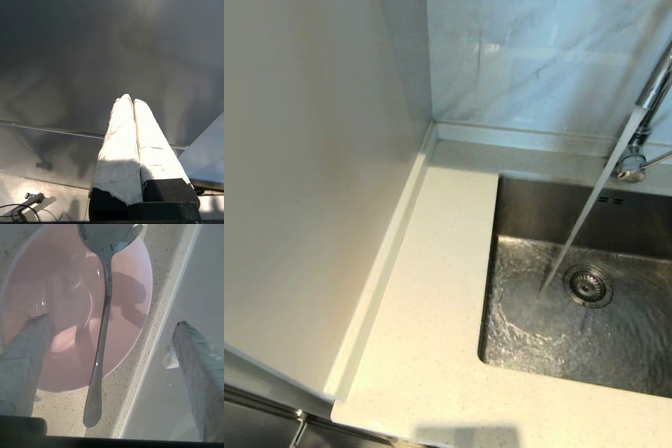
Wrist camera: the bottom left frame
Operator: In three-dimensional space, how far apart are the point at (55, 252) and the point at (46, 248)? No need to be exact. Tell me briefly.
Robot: Straight line: 8 millimeters.
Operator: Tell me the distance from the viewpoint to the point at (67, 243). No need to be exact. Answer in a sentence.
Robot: Its depth is about 146 millimeters.
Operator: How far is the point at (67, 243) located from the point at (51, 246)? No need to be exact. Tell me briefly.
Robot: Roughly 13 millimeters.
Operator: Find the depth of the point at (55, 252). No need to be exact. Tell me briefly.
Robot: Depth: 144 millimeters.
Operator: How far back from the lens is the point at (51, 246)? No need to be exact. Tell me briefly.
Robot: 139 millimeters or so.
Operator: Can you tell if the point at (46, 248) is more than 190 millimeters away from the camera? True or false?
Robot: false
